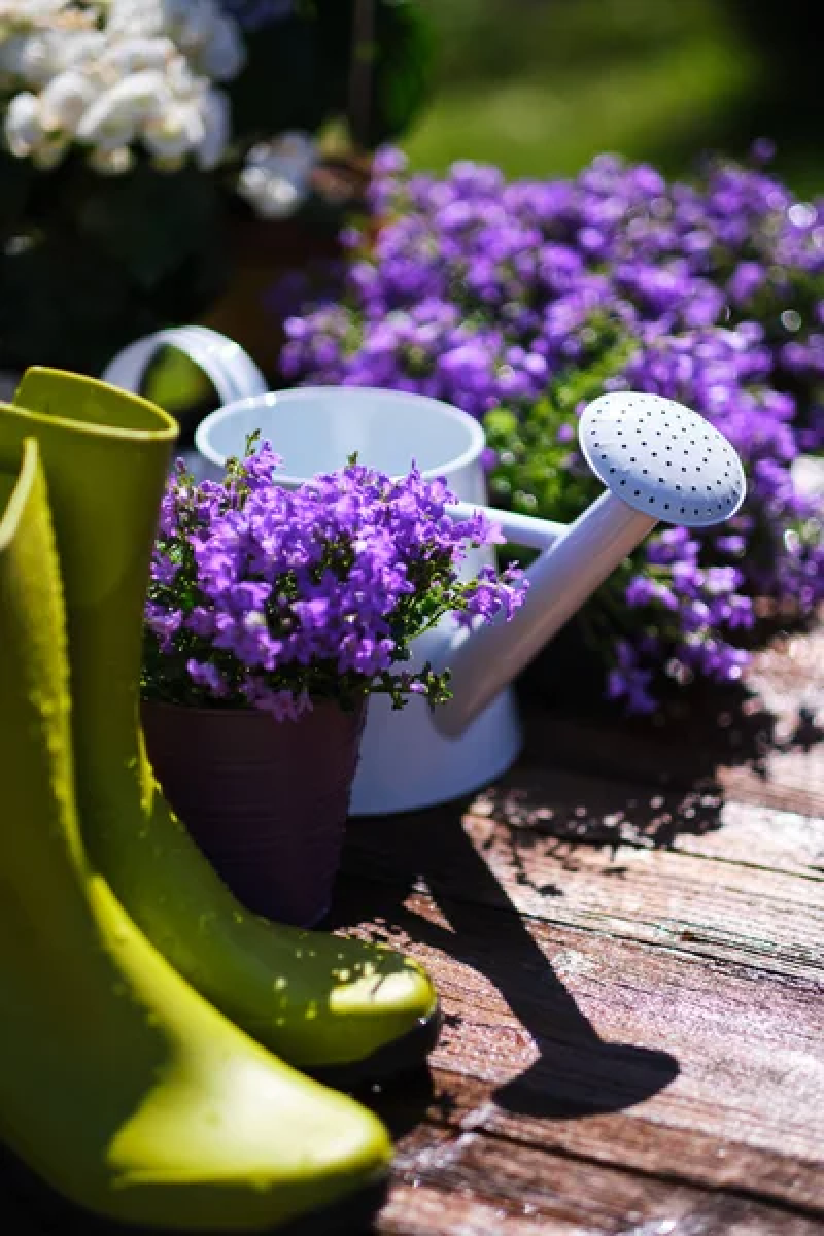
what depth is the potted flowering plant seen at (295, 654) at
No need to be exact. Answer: Somewhere near 46in.
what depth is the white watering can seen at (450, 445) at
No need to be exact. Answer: Somewhere near 56in.
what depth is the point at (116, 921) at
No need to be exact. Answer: Somewhere near 43in.
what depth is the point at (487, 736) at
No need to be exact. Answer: Somewhere near 56in.
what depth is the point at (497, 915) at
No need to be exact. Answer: Somewhere near 51in.
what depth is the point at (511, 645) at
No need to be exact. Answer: Somewhere near 52in.
